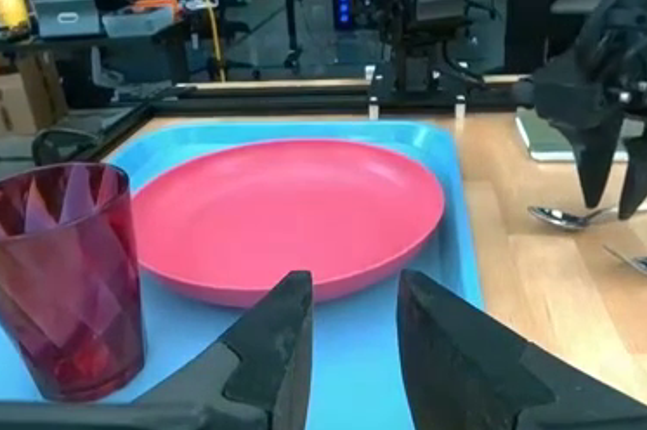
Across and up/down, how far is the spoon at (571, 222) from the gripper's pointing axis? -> 8.7 inches right, 5.0 inches down.
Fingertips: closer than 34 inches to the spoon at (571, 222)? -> Yes.
